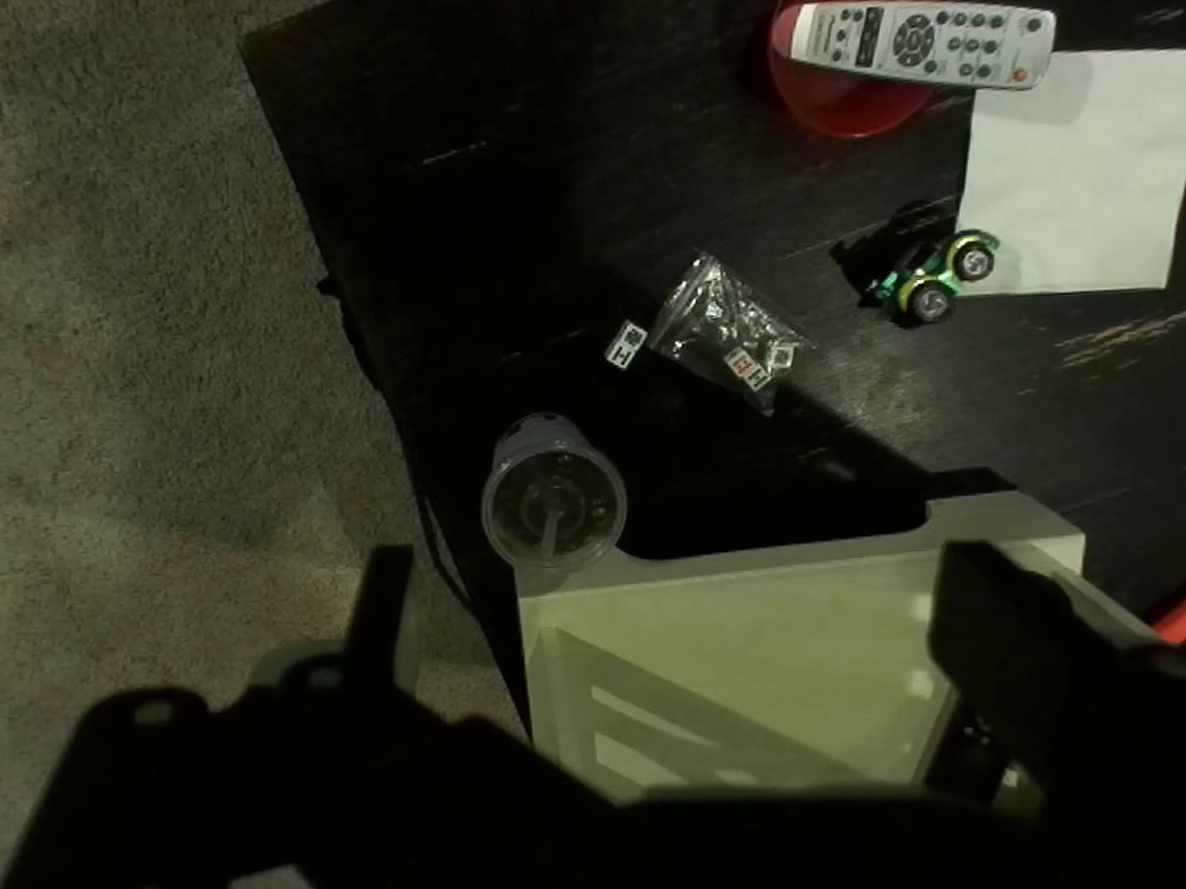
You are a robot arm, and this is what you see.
**Where, left or right, would the pale remote be in a left-right mirrored copy of the picture?
A. left
B. right**
A

**Would someone be mistaken to describe the white paper at <1085, 142> as bigger than the toy car?
A. no
B. yes**
A

**If only a small patch of counter is free, is the white paper at <1085, 142> the worse one to put there rather than the toy car?
A. no
B. yes**
B

